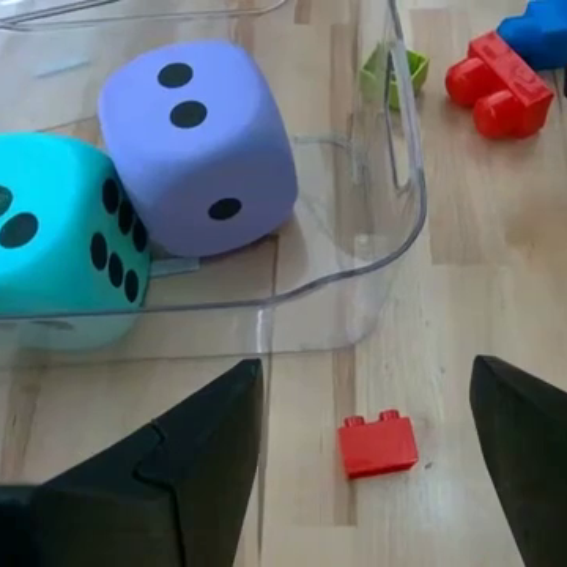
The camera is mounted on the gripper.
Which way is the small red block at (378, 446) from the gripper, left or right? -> right
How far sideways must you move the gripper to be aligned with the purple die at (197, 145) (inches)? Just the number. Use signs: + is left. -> 2.6
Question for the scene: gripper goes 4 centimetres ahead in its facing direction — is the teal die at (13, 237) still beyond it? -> yep
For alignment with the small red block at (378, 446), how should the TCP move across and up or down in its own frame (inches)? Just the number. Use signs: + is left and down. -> [-0.5, 3.2]
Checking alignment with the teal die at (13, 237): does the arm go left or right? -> left
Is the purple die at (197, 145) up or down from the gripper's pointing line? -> up
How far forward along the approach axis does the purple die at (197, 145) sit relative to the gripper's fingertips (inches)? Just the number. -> 5.3
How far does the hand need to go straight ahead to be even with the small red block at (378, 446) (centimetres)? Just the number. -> 8.4
